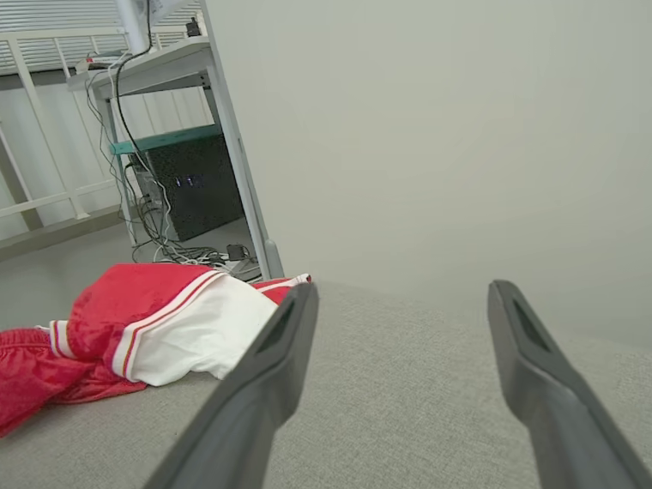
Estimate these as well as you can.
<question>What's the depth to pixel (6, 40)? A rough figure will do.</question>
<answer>2400 mm.</answer>
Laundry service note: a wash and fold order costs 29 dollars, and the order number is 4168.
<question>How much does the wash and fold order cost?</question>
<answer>The wash and fold order costs 29 dollars.</answer>
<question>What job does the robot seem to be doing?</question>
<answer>It may be getting ready to pick up or fold some clothing, though the photo alone doesn't make that certain.</answer>
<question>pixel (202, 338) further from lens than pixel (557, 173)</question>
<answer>No.</answer>
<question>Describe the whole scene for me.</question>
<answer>A crumpled piece of red and white fabric lies on a grey textured surface, with two grey gripper fingers reaching in from the bottom of the view. Behind it on the left is a desk with a black box and a tangle of cables beneath it, near a pale railing and window blinds. A plain, light-coloured panel or wall fills most of the right side.</answer>
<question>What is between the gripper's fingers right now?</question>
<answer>Nothing; the gripper is open.</answer>
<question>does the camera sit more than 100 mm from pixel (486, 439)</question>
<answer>Yes.</answer>
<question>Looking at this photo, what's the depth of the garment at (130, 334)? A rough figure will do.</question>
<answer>380 mm.</answer>
